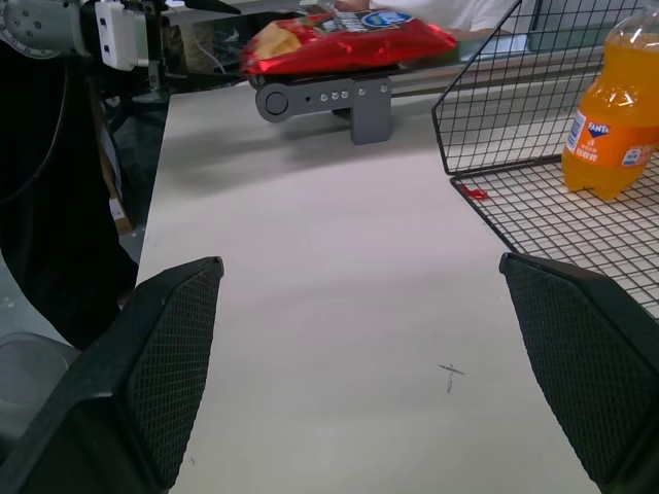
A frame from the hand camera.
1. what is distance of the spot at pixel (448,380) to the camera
approximately 22.5 centimetres
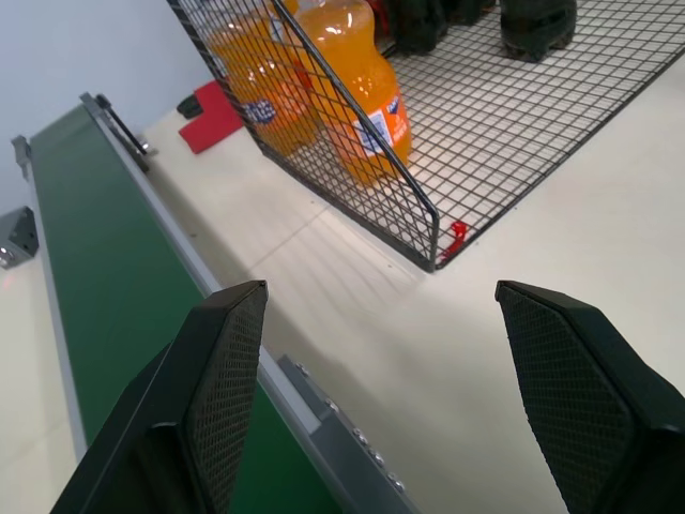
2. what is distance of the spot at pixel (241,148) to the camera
approximately 45.4 centimetres
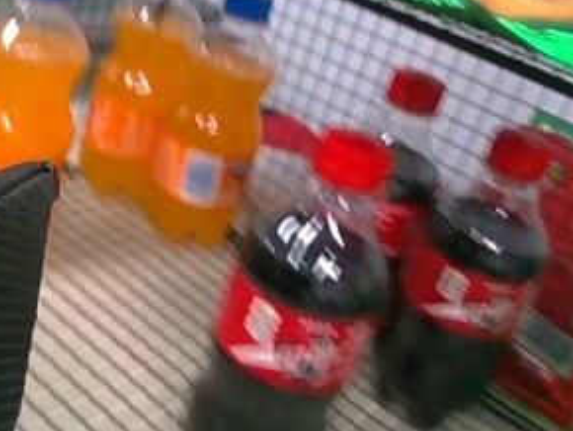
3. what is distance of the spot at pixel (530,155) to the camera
approximately 36.4 centimetres
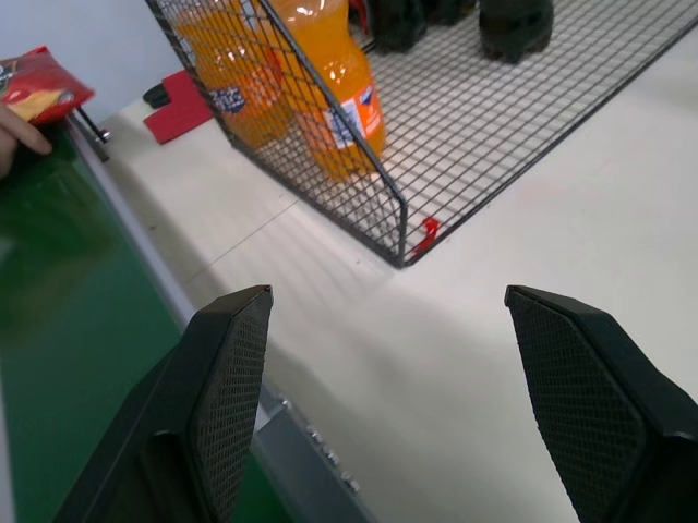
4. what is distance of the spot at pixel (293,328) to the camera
approximately 25.9 centimetres
